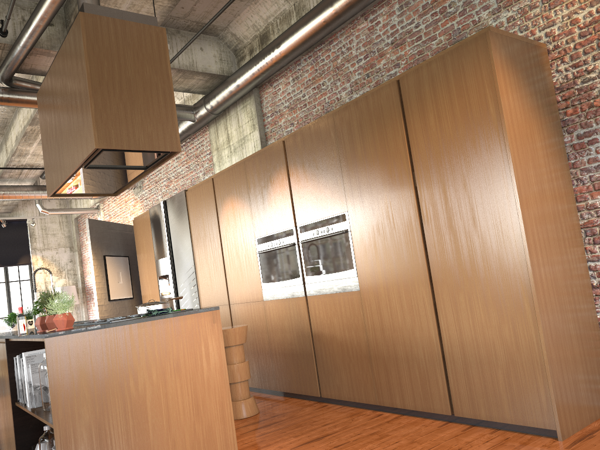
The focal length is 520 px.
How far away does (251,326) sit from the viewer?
679cm

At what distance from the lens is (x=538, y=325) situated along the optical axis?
3.69 meters

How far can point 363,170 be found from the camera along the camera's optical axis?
4.97 metres

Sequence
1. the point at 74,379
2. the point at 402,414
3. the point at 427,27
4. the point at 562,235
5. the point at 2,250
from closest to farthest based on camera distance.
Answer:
the point at 74,379 < the point at 562,235 < the point at 402,414 < the point at 427,27 < the point at 2,250

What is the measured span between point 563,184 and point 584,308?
3.26ft

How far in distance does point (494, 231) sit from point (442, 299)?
0.75 metres

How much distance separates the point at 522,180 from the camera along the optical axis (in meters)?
3.82

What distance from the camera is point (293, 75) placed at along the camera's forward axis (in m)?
7.19

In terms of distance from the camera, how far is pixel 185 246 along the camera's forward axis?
8.16 meters

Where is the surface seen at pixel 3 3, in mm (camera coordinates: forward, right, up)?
(6234, -3562, 2863)

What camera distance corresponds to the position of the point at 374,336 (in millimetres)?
5004

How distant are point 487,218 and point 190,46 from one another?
5.54 metres

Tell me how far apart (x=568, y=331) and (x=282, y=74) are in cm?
517

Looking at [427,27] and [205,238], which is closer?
[427,27]

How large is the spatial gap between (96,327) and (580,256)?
3.71 meters

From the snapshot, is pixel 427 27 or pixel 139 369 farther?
pixel 427 27

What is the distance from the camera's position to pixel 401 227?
4.64 meters

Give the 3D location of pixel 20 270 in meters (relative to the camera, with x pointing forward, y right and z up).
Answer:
(15.68, -8.43, -0.87)

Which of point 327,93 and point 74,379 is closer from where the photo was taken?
point 74,379

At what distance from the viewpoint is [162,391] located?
3.67m

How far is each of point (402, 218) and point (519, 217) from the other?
3.63 feet

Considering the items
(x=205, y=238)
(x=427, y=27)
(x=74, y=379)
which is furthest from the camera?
(x=205, y=238)

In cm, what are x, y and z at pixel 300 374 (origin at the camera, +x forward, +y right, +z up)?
(600, 0, -153)
